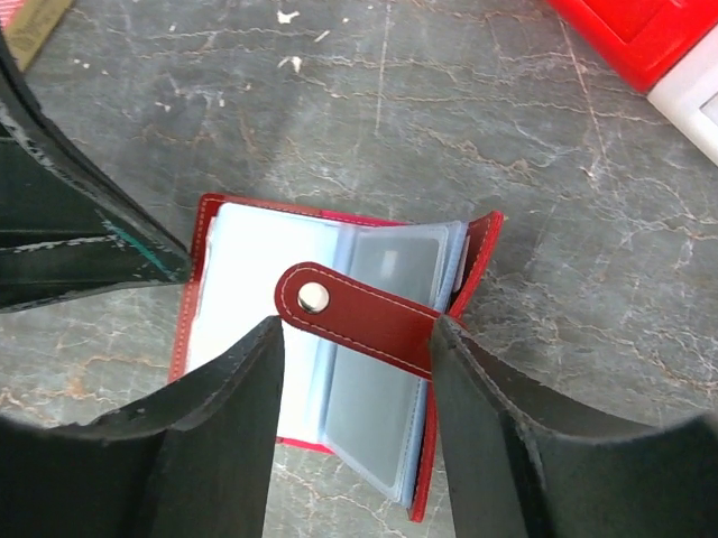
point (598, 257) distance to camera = 19.1 cm.
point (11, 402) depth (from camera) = 25.9 cm.
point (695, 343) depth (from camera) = 18.0 cm.
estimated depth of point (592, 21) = 16.8 cm.
